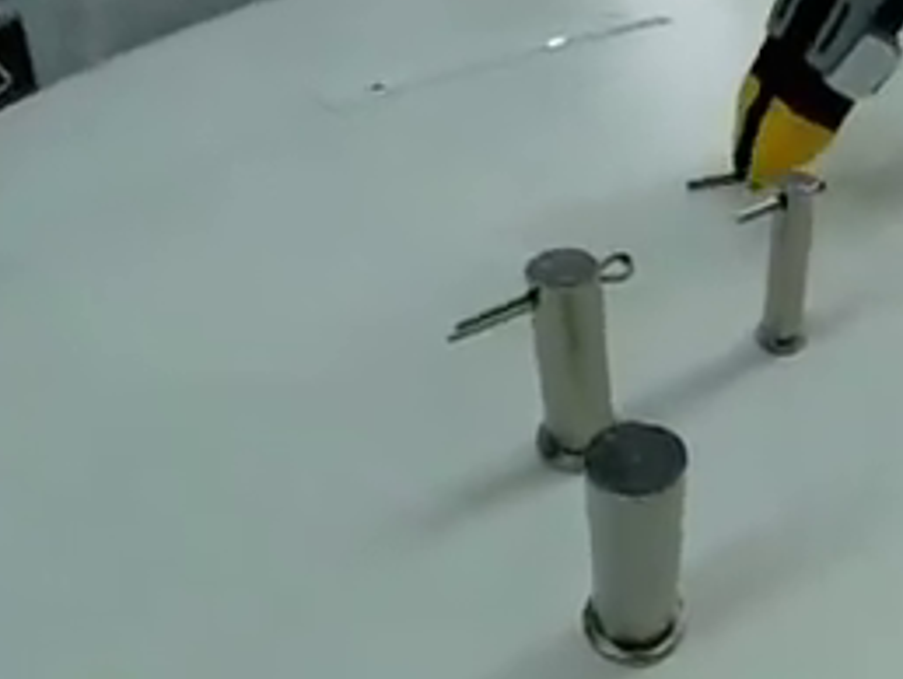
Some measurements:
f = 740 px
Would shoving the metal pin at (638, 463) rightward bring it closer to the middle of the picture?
no
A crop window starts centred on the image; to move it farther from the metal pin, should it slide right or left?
left
